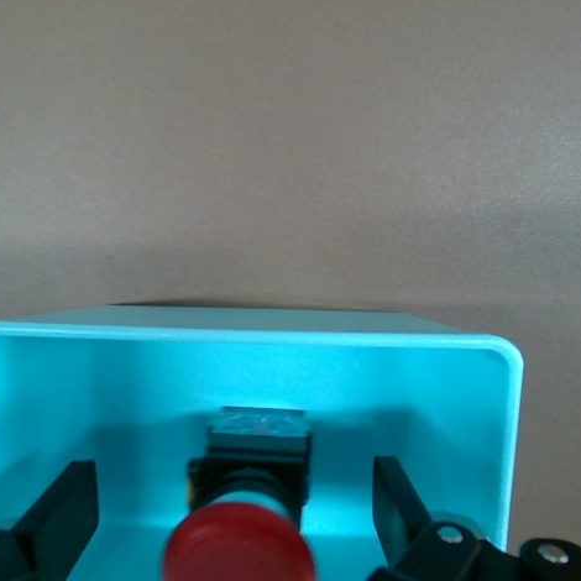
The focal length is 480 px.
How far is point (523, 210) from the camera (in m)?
0.179
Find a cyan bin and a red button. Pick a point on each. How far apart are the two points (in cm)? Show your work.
Cyan bin: at (226, 339), depth ≈ 12.0 cm
Red button: at (240, 553), depth ≈ 11.2 cm
Gap in the image plane ≈ 4.9 cm
Depth gap = 12.0 - 11.2 = 0.8 cm
Total distance = √(gap in the image plane² + depth gap²) = √(4.9² + 0.8²) = 5.0 cm
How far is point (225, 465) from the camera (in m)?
0.149
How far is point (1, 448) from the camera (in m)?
0.143
